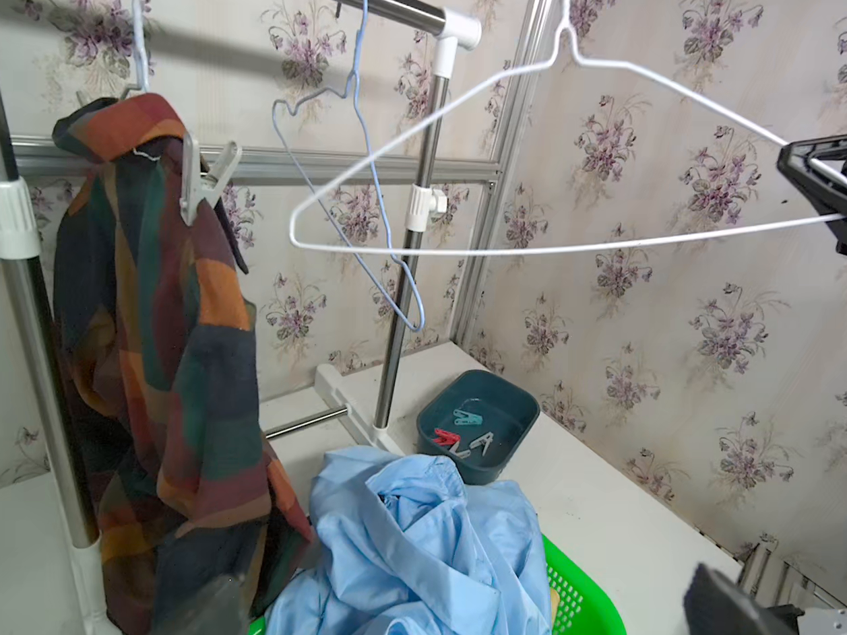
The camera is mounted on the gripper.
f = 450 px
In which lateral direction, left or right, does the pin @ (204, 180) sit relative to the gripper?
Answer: left
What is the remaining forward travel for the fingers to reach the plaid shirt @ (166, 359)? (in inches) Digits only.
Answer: 8.9
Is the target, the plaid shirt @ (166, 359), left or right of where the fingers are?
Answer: left
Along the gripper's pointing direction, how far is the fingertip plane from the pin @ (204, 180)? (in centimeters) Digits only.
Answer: 25.2
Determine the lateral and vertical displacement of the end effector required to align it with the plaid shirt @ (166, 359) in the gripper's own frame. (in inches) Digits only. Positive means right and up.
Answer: [-8.6, -2.9]
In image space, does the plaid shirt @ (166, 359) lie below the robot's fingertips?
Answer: no
